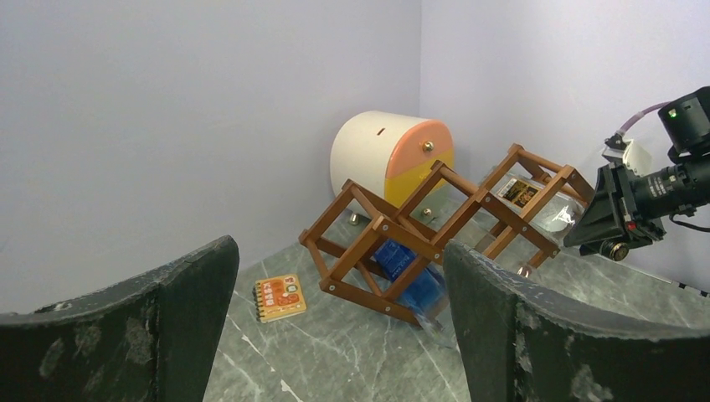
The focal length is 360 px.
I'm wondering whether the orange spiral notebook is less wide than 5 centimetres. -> nope
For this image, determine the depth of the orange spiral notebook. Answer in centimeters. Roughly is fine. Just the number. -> 66
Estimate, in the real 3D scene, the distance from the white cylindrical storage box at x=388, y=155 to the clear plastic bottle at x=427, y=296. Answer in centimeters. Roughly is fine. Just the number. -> 27
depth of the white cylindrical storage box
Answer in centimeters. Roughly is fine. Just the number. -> 67
